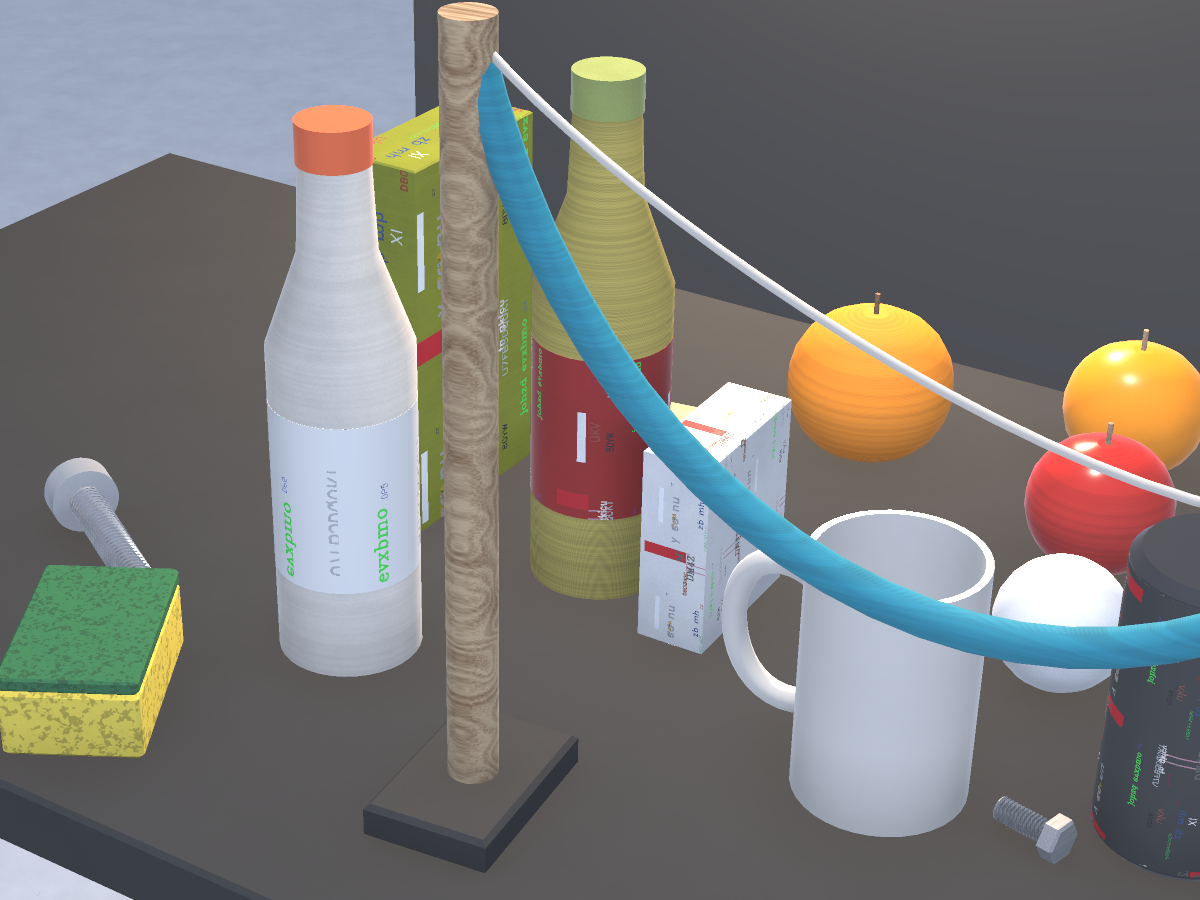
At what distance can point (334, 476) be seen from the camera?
908 mm

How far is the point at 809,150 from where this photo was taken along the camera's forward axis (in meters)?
1.55

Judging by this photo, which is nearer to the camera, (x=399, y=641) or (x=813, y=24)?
(x=399, y=641)

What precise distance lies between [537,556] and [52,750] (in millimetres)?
231

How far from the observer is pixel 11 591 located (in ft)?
3.30

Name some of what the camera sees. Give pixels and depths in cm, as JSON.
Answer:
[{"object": "sponge", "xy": [91, 661], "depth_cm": 89.5}]

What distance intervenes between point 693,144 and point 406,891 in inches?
33.82

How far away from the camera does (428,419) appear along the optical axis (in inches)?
40.76

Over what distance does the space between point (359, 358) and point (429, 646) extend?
147 mm

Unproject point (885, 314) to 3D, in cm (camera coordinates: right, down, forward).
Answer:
(13.6, -6.4, 110.0)

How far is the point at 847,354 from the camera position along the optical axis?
1.08 metres

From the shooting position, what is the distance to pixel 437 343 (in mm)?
1025

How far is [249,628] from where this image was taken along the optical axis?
984mm

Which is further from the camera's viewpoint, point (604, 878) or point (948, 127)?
point (948, 127)

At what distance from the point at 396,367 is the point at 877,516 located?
0.636 feet

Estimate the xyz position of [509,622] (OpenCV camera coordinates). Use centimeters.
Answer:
(-3.9, 7.4, 99.2)

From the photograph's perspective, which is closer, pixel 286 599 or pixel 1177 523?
pixel 1177 523

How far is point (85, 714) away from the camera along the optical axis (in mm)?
889
